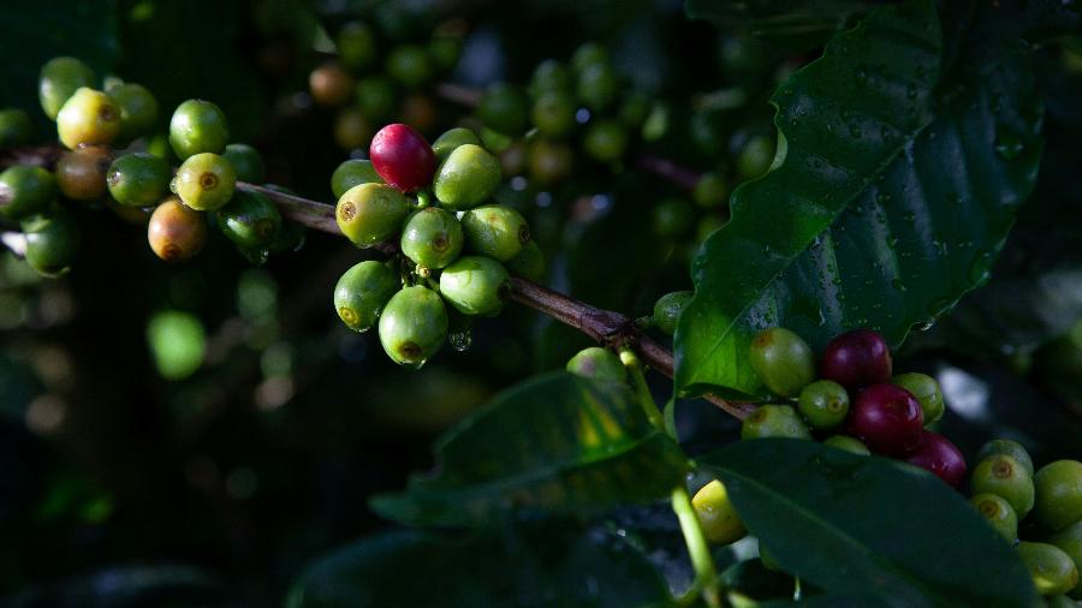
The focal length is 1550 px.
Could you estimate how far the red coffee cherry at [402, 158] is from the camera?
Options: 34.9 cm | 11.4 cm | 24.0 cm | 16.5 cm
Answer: 34.9 cm
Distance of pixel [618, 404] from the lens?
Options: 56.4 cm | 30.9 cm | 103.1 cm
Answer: 30.9 cm
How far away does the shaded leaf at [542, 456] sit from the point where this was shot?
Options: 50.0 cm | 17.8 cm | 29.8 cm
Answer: 29.8 cm
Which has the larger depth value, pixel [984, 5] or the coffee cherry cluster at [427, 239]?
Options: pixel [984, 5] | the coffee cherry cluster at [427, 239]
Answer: pixel [984, 5]
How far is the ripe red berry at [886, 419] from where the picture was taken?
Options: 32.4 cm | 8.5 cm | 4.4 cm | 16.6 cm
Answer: 32.4 cm
